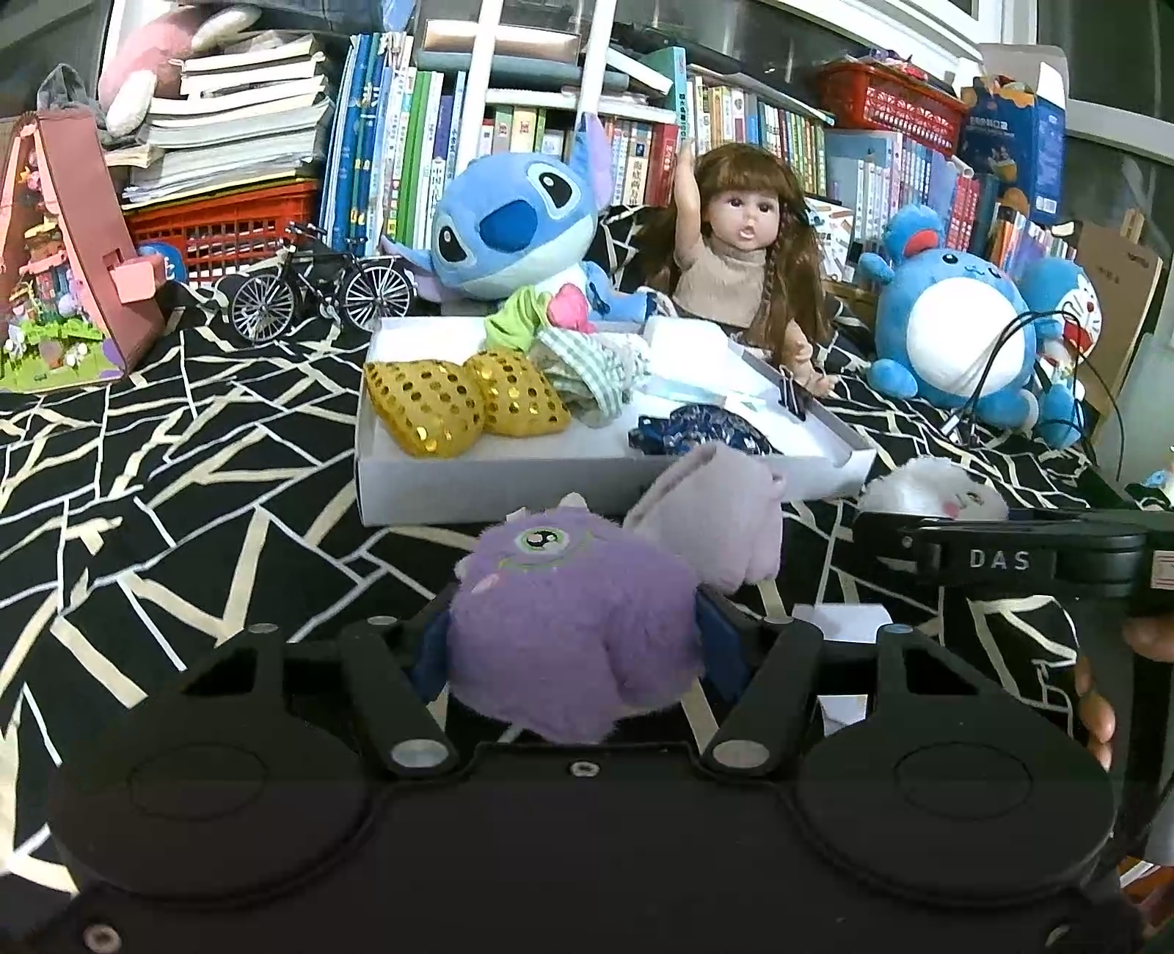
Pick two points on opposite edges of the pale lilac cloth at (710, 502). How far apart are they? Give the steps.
True size ≈ 6.2 cm
Endpoints: (665, 469), (779, 554)
Size in the image = √((779 − 665)² + (554 − 469)²) = 142 px
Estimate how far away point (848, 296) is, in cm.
61.4
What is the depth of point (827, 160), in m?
0.596
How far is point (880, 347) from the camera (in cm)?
55.1
